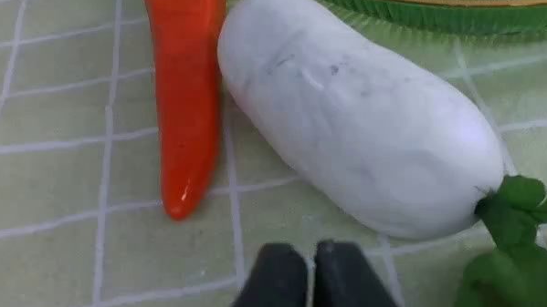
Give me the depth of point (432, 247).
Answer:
26.3cm
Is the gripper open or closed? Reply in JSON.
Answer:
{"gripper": "closed"}
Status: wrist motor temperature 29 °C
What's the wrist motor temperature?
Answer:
The wrist motor temperature is 29 °C.
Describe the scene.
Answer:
A long red pepper and a large white vegetable with green leaves at one end lie on a pale green surface with a grid of white lines. Part of a green-rimmed object shows at the top edge. Dark gripper tips are visible at the bottom.
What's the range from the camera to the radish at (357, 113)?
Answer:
24.1cm
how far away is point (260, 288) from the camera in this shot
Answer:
10.1cm
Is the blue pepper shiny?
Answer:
The pepper is red, not blue, and it does look shiny.
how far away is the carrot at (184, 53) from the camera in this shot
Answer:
30.9cm
